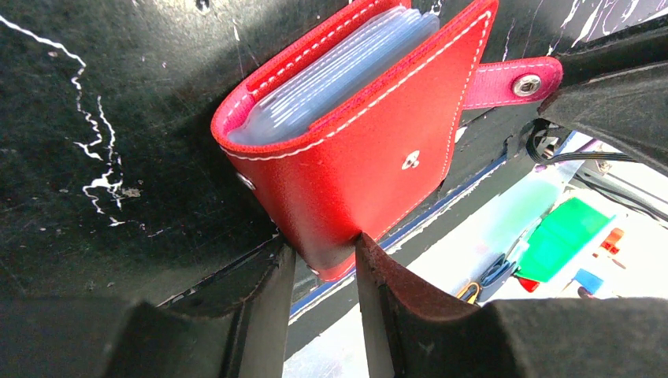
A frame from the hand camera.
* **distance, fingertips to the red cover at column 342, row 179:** 6.0 cm
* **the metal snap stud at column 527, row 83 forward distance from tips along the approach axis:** 2.7 cm
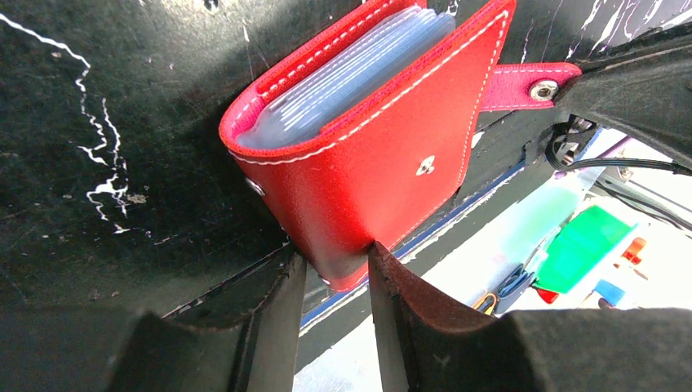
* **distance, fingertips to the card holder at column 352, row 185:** 6.2 cm
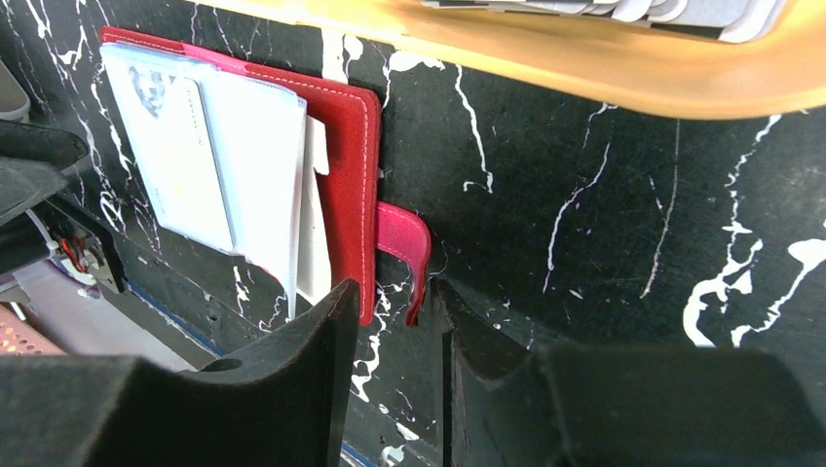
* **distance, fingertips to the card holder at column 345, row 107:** 6.3 cm
